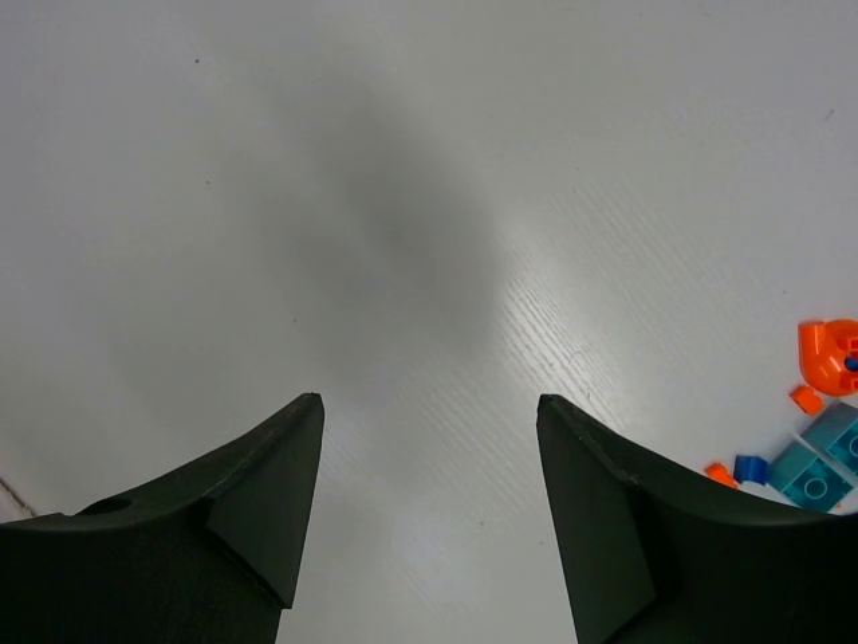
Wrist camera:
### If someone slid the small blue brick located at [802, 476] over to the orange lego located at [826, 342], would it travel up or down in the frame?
up

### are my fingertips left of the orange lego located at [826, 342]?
Yes

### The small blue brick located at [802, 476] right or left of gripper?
right

